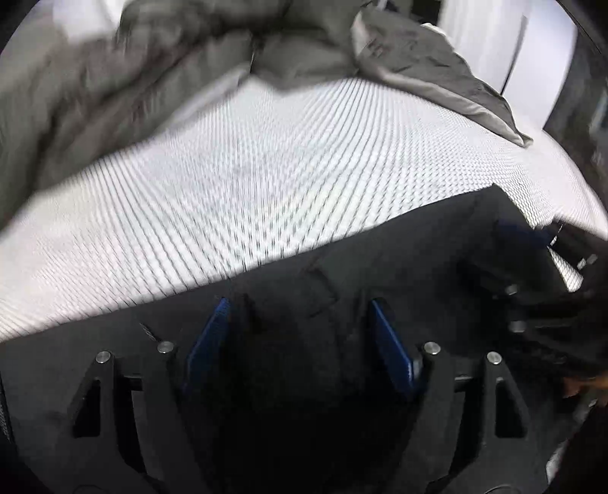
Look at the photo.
I need to know which is nearer the camera, the spot at 177,212 or the spot at 152,82.
Answer: the spot at 177,212
I need to know which is nearer the camera, the spot at 112,308 or the spot at 468,109.
Answer: the spot at 112,308
Quick one: depth of the spot at 113,165?
Answer: ~25.4 cm
depth of the spot at 225,120
Answer: ~30.8 cm
How far away does the spot at 373,123 sit from the point where this was shot?
Answer: ~32.1 cm
What distance separates the spot at 113,165 from the spot at 112,308?
Answer: ~23.4 cm
